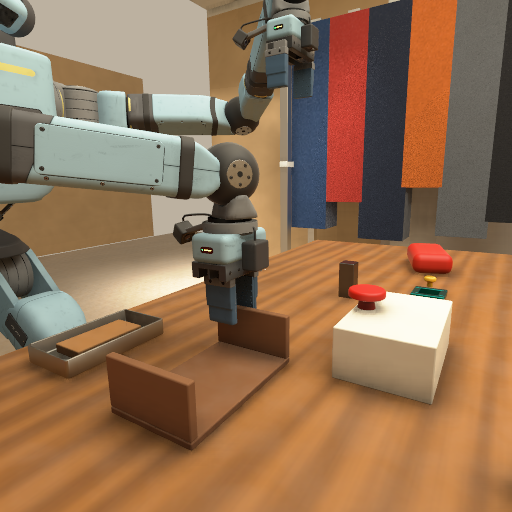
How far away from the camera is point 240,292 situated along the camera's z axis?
1.673 feet

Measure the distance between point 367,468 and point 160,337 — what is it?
0.357 meters

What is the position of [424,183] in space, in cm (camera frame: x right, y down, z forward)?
(105.3, -45.3, 233.7)

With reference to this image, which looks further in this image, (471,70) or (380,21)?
(380,21)

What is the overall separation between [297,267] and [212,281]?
55.8 centimetres

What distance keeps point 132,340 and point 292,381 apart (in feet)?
0.778

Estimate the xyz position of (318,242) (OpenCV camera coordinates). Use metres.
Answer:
(0.230, -0.050, 1.374)

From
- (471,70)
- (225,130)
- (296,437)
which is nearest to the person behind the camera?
(296,437)

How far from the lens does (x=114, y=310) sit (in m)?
2.865

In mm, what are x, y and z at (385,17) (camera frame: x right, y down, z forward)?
(791, -1457, 2285)

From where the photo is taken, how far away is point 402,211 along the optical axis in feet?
7.992

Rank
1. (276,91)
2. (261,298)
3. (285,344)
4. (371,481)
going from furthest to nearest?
(276,91), (261,298), (285,344), (371,481)

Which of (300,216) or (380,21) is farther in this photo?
(300,216)

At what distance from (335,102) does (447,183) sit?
0.906 metres

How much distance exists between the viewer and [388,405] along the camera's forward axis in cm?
39.1

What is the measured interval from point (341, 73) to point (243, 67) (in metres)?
1.422

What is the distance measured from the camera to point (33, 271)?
40.56 inches

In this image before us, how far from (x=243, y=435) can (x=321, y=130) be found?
2.548m

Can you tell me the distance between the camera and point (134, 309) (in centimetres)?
69.4

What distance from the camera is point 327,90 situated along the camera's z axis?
2.551 m

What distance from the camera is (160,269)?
415.0cm

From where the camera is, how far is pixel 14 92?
2.438 feet

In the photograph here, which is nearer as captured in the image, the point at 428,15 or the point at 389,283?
the point at 389,283
